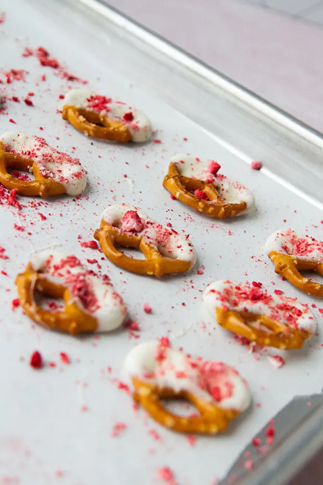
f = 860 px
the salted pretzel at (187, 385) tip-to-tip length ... 5 cm
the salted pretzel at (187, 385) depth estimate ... 32 cm
